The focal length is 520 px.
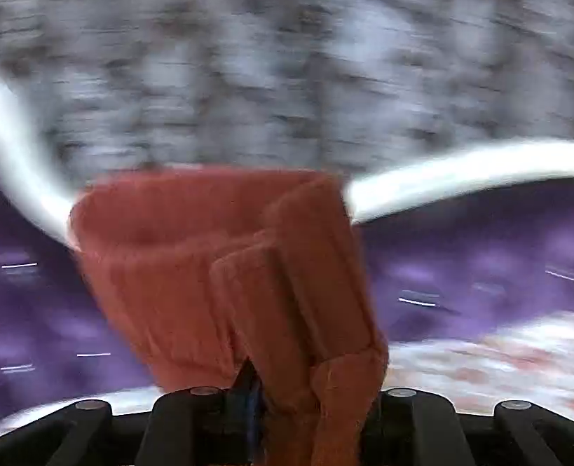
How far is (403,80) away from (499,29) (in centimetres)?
14.5

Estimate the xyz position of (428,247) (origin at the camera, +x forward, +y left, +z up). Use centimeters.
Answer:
(55.7, -15.5, -1.6)

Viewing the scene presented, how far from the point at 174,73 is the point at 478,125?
379 mm

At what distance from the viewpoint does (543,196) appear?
0.56 metres

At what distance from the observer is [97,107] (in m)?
0.58

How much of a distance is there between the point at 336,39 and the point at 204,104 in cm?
17.7

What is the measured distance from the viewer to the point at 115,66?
22.88 inches

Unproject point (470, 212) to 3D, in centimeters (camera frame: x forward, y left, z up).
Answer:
(56.1, -20.6, 2.4)

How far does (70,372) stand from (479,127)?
0.58m

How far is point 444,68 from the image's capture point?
0.57 m

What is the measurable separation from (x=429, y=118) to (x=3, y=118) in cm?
50.7

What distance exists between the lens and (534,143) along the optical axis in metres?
0.57

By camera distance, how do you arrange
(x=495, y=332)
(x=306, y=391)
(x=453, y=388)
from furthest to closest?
(x=495, y=332)
(x=453, y=388)
(x=306, y=391)

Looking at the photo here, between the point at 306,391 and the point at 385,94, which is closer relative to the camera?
the point at 306,391

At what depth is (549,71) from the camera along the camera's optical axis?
1.818 ft

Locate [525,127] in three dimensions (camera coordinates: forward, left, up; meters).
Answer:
(0.579, -0.289, 0.130)

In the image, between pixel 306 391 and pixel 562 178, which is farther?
pixel 562 178

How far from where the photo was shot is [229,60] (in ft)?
1.84

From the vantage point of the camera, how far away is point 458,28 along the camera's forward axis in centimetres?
55.8

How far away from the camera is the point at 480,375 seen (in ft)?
1.59

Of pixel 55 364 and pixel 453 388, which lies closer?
pixel 453 388

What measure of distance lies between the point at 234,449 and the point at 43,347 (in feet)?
1.80

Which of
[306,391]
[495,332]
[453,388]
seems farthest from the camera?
[495,332]
